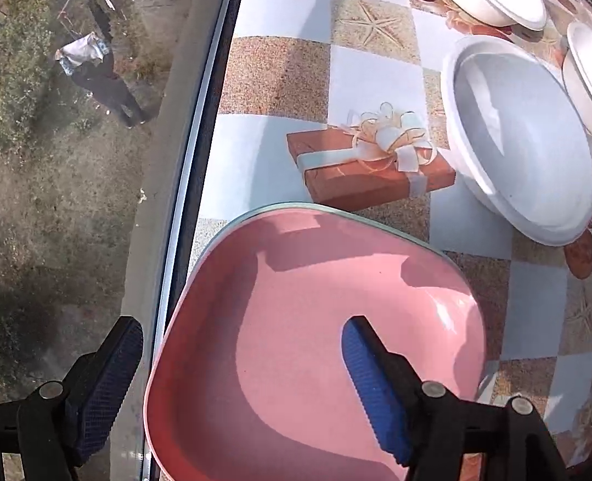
### What depth would a depth sensor at the camera report for pixel (471, 132)? Report lengths in m. Format: JSON
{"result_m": 0.184}

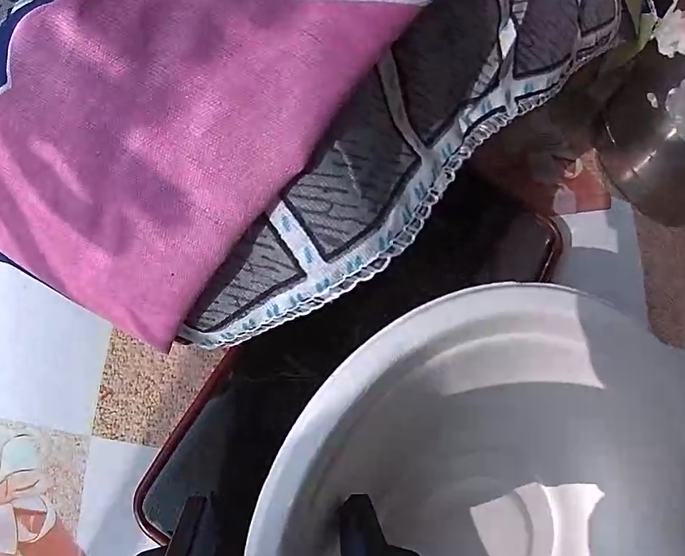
### What depth would a depth sensor at the camera report for pixel (310, 526)? Report lengths in m. Format: JSON
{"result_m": 0.091}

